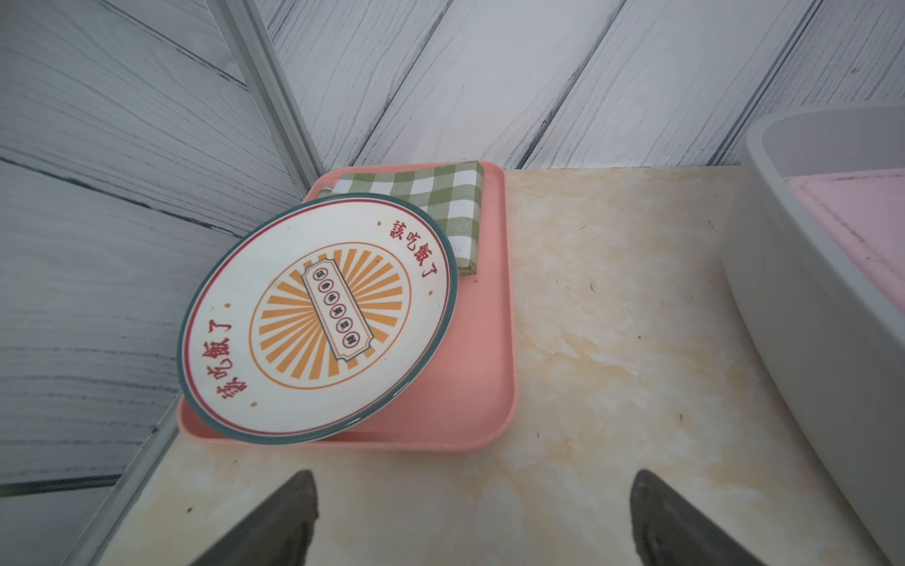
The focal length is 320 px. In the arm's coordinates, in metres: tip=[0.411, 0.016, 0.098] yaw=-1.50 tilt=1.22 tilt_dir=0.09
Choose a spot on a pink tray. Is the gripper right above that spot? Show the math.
Pink tray: pixel (454, 409)
Spot straight below the gripper: (472, 531)
Error right in the picture ≈ -0.010 m
Error up in the picture ≈ 0.060 m
Picture right, in the arm's axes = (cos(yaw), sin(yaw)) = (cos(-1.50), sin(-1.50)) = (0.071, -0.997)
Picture up, in the arm's axes = (-sin(yaw), cos(yaw)) = (0.997, 0.071)
Move = error right × picture right + error up × picture up = -0.010 × (0.071, -0.997) + 0.060 × (0.997, 0.071) = (0.059, 0.014) m
New position = tip + move = (0.411, 0.016) + (0.059, 0.014) = (0.470, 0.030) m
Distance to move = √(0.059² + 0.014²) = 0.061 m
Lined up (within 0.02 m)? 0.061 ≥ 0.02, so no
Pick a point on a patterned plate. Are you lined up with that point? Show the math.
Patterned plate: pixel (318, 315)
Spot straight below the gripper: (472, 531)
Error right in the picture ≈ -0.113 m
Error up in the picture ≈ 0.127 m
Picture right, in the arm's axes = (cos(yaw), sin(yaw)) = (cos(-1.50), sin(-1.50)) = (0.071, -0.997)
Picture up, in the arm's axes = (-sin(yaw), cos(yaw)) = (0.997, 0.071)
Move = error right × picture right + error up × picture up = -0.113 × (0.071, -0.997) + 0.127 × (0.997, 0.071) = (0.119, 0.122) m
New position = tip + move = (0.411, 0.016) + (0.119, 0.122) = (0.530, 0.138) m
Distance to move = √(0.119² + 0.122²) = 0.170 m
Lined up (within 0.02 m)? 0.170 ≥ 0.02, so no
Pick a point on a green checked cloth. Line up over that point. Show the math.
Green checked cloth: pixel (441, 189)
Spot straight below the gripper: (472, 531)
Error right in the picture ≈ -0.024 m
Error up in the picture ≈ 0.270 m
Picture right, in the arm's axes = (cos(yaw), sin(yaw)) = (cos(-1.50), sin(-1.50)) = (0.071, -0.997)
Picture up, in the arm's axes = (-sin(yaw), cos(yaw)) = (0.997, 0.071)
Move = error right × picture right + error up × picture up = -0.024 × (0.071, -0.997) + 0.270 × (0.997, 0.071) = (0.267, 0.043) m
New position = tip + move = (0.411, 0.016) + (0.267, 0.043) = (0.678, 0.059) m
Distance to move = √(0.267² + 0.043²) = 0.270 m
Lined up before moving (within 0.02 m)? 0.270 ≥ 0.02, so no
